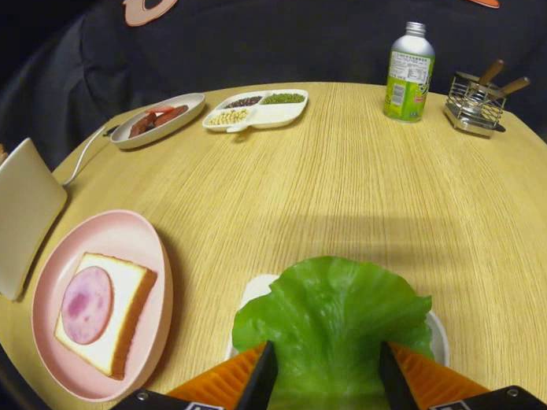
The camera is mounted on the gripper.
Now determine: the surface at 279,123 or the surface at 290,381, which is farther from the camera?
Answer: the surface at 279,123
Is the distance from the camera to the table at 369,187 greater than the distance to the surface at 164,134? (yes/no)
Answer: no
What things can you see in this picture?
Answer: I can see a leaf of lettuce, a pink plate with bread and a round pink slice, a green and silver bottle, a divided white dish, a long dish of reddish-brown food, a wire basket with wooden handles sticking out, a white cord and the gripper's fingers on a wooden table.
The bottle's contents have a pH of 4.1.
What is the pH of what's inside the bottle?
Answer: A pH of 4.1.
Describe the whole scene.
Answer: A gripper with orange and black fingers is at a green lettuce leaf near the front of a light wooden table. To the left is a pink plate holding bread topped with a round pink slice, and further back are dishes of food, a bottle and a small wire basket. Dark cloth hangs behind the table.
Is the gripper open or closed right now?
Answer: The gripper is open, with a gap between its two fingers.
